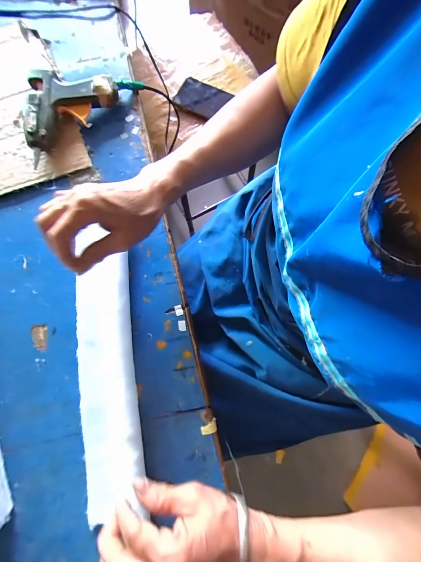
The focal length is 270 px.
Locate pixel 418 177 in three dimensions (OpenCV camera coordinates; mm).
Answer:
(113, -56, 148)

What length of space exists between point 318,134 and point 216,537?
314 mm

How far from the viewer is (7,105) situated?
1.260 feet

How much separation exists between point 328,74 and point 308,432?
1.323 feet

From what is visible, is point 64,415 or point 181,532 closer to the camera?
point 181,532

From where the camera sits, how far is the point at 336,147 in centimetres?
18.7

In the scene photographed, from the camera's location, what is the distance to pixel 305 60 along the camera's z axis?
0.799 feet

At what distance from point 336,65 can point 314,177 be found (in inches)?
2.76

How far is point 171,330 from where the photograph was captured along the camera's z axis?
12.57 inches

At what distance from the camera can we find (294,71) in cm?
25.9

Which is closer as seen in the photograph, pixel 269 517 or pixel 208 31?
pixel 269 517

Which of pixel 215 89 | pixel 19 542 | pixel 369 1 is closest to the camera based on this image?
pixel 369 1

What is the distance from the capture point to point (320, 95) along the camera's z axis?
0.655 ft

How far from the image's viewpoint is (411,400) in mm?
170

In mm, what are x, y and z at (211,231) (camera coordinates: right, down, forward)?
(1, -75, 410)

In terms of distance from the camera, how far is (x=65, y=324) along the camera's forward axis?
326mm

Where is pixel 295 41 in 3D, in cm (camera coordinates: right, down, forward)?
(7.8, -22.0, 25.0)

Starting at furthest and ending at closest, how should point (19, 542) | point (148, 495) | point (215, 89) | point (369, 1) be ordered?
1. point (215, 89)
2. point (19, 542)
3. point (148, 495)
4. point (369, 1)

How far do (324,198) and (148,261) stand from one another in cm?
21.5

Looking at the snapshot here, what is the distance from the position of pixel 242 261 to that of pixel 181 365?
0.543 ft

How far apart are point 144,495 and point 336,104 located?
0.339 metres

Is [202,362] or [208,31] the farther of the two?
[208,31]

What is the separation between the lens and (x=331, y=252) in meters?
0.170
